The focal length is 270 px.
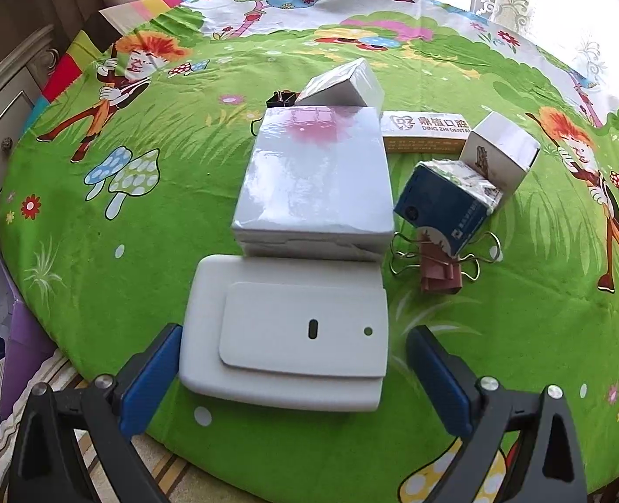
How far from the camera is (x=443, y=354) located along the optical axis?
8.6 centimetres

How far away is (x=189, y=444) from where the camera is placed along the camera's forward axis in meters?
0.10

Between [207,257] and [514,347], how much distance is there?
0.533ft

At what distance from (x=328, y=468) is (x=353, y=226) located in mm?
107

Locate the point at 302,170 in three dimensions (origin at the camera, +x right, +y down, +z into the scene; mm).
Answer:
(-3, -36, 116)

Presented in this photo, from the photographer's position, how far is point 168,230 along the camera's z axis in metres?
0.15

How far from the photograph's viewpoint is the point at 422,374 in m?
0.09

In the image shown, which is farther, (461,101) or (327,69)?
(327,69)

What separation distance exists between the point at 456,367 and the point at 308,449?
7.2 cm

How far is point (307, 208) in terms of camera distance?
0.350ft

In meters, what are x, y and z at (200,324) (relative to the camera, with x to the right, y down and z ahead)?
(-0.042, 0.029, 0.097)

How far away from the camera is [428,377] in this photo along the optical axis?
0.09 metres

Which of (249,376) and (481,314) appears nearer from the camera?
(249,376)

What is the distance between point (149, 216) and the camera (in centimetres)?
15.4

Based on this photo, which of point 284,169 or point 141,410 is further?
point 284,169

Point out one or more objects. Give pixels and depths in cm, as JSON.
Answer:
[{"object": "flat white rounded-corner plastic case", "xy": [289, 334], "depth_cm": 9.7}, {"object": "glossy white rectangular box", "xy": [315, 181], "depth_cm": 11.3}, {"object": "green cartoon-print cloth", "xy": [162, 220], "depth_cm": 15.1}]

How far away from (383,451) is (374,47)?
389 mm

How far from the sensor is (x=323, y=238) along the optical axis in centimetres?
10.5
